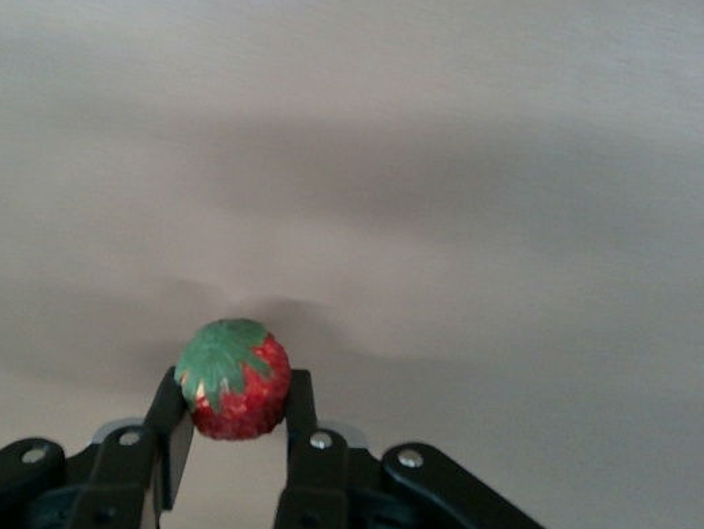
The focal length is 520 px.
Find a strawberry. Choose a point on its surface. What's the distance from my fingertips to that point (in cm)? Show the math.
Where the fingertips would meet: pixel (241, 400), depth ~ 16.4 cm
Strawberry: pixel (233, 379), depth ~ 13.5 cm
Ahead = object depth - fingertip depth = 13.5 - 16.4 = -2.9 cm
Right of the fingertips ~ 0.0 cm
Down from the fingertips ~ -1.6 cm
Straight-line distance = sqrt(ahead**2 + right**2 + down**2) = sqrt((-2.9)**2 + 0.0**2 + (-1.6)**2) = 3.3 cm
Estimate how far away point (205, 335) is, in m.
0.147
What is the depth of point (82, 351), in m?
0.184
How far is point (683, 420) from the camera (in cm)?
17.4
